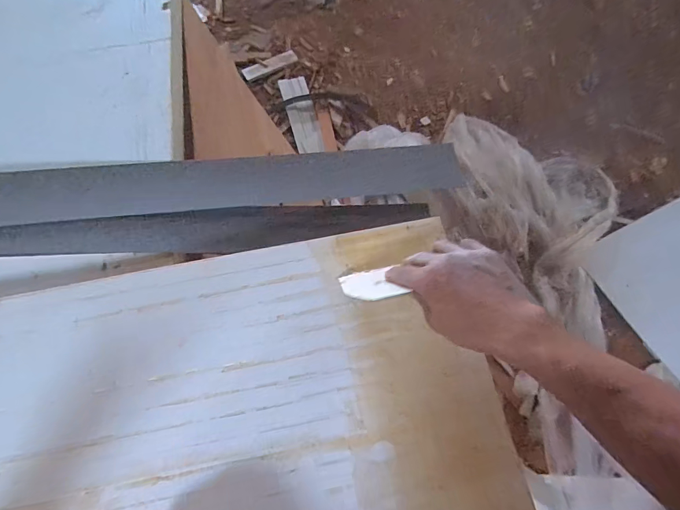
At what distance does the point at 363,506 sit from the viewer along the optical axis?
43.8cm

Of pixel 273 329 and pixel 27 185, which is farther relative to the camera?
pixel 27 185

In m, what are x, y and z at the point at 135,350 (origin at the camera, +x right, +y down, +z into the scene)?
(-0.252, 0.117, 0.504)

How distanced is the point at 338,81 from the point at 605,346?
1.357m

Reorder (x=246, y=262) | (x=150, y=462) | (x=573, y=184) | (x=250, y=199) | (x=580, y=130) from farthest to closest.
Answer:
(x=580, y=130), (x=573, y=184), (x=250, y=199), (x=246, y=262), (x=150, y=462)

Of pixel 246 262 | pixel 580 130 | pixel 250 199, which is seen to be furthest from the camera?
pixel 580 130

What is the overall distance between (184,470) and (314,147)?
51.30 inches

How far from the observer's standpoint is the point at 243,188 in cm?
69.6

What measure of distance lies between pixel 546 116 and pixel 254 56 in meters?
1.219

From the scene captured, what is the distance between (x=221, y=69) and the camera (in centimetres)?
102.7

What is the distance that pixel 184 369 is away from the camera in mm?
495

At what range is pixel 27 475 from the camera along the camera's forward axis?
0.459 m

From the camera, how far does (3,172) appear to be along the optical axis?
57.0cm

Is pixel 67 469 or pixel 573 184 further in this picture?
pixel 573 184

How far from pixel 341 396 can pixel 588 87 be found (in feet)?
5.648

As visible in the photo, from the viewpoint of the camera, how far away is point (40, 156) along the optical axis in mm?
632

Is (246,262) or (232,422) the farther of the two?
(246,262)

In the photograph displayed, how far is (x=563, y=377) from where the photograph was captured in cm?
33.1

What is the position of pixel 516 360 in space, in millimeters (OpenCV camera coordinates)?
(151, 90, 350)

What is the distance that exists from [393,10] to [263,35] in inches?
25.15

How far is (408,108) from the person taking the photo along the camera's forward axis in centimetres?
161.8

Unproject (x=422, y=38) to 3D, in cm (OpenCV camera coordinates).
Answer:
(37.1, -97.5, 184.7)

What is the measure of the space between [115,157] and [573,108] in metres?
1.648
